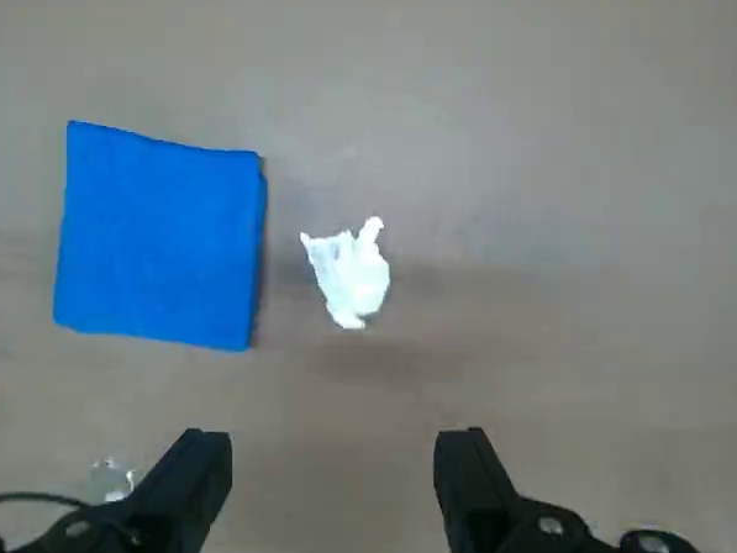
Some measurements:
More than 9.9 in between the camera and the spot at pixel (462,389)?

Yes.

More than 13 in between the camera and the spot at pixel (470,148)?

Yes.

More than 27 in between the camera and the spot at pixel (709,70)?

No.

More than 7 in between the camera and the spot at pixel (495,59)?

Yes.

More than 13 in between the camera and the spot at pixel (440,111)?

Yes.

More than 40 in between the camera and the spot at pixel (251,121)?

No.

